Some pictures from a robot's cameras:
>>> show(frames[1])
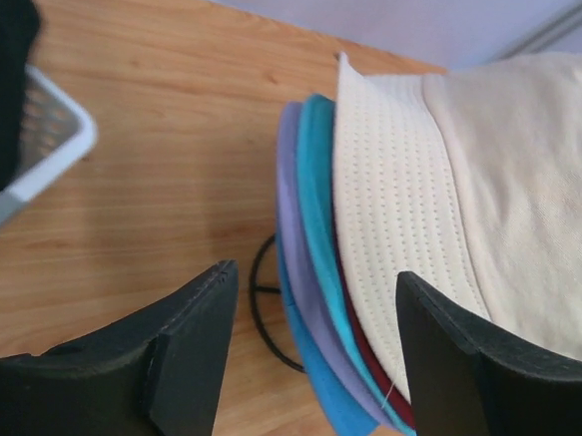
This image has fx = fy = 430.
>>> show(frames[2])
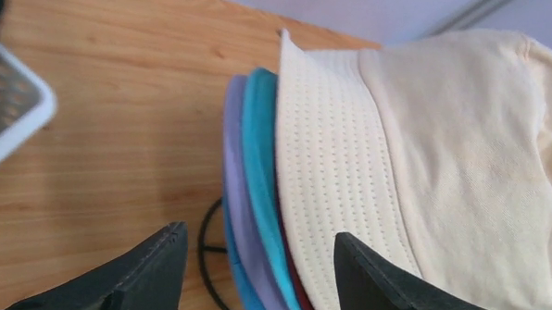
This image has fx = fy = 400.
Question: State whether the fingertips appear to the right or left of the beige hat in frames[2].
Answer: Left

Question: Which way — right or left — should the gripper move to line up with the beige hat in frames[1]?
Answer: Right

